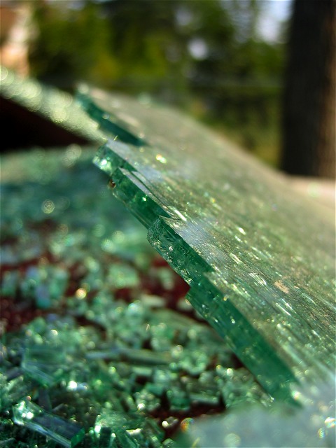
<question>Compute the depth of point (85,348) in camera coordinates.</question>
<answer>Point (85,348) sits about 26.4 cm away.</answer>
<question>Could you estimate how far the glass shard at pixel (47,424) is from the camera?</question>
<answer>Looks like 20.7 cm.</answer>
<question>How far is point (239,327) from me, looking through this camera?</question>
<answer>Estimated at 15.9 cm.</answer>
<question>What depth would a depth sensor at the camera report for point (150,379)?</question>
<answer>Looks like 24.9 cm.</answer>
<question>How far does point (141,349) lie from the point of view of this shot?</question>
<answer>The depth is 27.0 cm.</answer>
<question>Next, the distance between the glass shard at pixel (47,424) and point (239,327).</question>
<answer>I'd say 7.4 cm.</answer>
